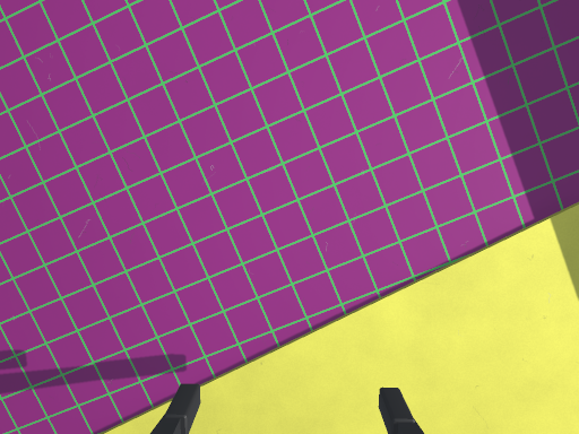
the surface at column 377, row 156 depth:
7 inches
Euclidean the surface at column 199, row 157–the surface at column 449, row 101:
5 inches
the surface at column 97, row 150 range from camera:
7 inches
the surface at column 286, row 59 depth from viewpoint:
6 inches
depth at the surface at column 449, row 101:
6 inches
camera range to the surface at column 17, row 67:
7 inches
